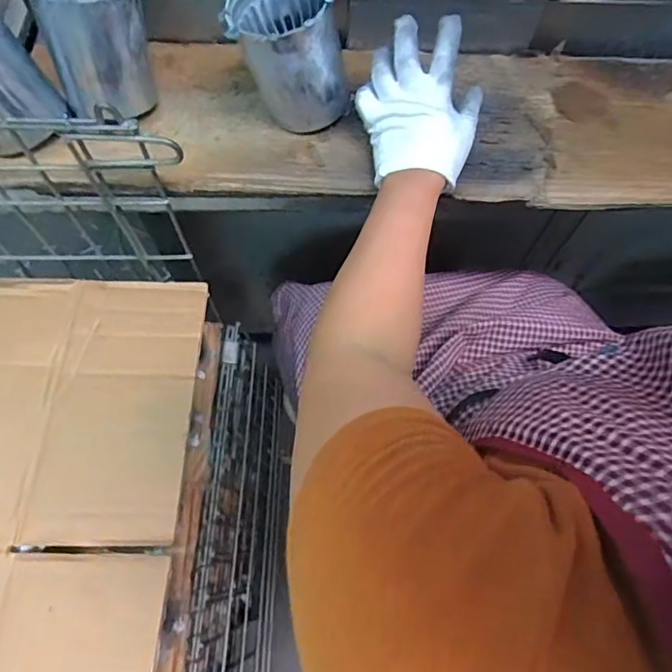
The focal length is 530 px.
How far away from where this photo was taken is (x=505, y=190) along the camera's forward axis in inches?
20.11

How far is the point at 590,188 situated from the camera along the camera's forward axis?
50.5 cm

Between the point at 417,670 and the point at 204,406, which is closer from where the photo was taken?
the point at 417,670

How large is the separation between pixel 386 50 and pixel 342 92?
0.057 meters

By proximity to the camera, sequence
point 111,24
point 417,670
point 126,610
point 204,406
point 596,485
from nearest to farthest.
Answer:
1. point 417,670
2. point 596,485
3. point 111,24
4. point 126,610
5. point 204,406

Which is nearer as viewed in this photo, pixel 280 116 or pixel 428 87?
pixel 428 87

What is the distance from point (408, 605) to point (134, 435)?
0.483m

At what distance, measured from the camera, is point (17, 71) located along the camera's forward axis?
1.550 ft

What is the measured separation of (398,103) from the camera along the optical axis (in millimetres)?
481

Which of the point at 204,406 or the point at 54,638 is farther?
the point at 204,406

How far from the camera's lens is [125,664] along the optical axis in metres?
0.494

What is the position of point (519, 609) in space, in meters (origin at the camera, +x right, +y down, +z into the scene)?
(0.048, 0.071, 0.141)

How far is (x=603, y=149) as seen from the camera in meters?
0.517

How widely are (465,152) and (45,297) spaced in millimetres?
489

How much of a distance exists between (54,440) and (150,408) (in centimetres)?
10.1

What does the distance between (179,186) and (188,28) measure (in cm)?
21.4

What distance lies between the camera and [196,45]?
1.940ft

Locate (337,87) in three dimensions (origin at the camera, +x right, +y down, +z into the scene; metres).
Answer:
(0.002, -0.244, 0.506)

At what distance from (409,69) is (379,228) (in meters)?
0.158

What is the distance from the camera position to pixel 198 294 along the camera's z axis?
0.626 meters

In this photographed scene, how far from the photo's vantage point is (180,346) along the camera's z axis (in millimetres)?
599

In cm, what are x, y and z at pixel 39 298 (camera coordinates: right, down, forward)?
(-33.7, -4.6, 61.9)

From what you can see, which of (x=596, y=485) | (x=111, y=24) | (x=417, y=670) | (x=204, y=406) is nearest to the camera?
(x=417, y=670)
